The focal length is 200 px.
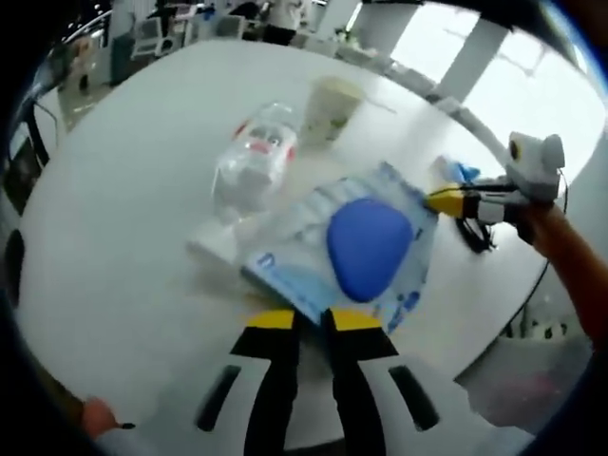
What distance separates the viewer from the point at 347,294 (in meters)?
0.135

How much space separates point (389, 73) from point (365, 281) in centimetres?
297.8

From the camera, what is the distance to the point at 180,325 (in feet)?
0.318

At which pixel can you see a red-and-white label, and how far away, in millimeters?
(261, 146), 127 millimeters

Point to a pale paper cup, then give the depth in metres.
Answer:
(330, 106), 0.192 metres

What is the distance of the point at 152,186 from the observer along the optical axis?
0.140 metres

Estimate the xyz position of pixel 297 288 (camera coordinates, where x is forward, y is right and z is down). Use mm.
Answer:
(119, -9, 40)

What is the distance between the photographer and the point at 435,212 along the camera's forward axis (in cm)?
21.5

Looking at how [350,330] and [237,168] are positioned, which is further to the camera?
[237,168]

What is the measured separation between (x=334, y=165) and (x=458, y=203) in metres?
0.151

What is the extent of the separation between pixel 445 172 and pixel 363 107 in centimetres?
22.7

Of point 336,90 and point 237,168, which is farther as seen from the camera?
point 336,90

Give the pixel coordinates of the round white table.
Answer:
(124, 190)

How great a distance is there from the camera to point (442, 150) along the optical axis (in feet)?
1.430

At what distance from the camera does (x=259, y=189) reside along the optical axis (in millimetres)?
141

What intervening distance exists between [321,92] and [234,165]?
131mm

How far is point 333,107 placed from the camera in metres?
0.193

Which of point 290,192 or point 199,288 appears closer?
point 199,288

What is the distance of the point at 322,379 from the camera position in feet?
0.345

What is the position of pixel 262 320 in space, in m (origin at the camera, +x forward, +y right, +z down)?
(0.093, -0.025, 0.050)
